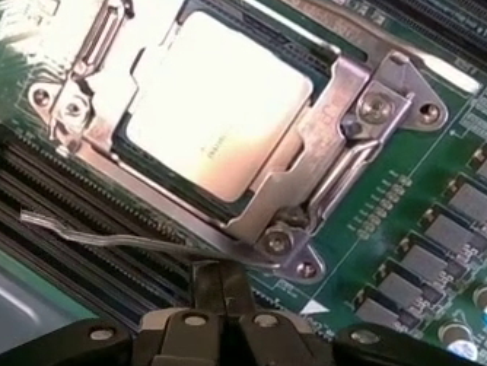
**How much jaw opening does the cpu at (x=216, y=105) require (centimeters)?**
roughly 3.9 centimeters

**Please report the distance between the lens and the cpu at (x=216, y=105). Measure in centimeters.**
roughly 15.5 centimeters

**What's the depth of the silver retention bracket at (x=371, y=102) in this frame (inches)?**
roughly 5.7 inches

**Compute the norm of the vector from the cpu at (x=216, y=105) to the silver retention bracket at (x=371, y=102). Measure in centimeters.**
roughly 4.0 centimeters

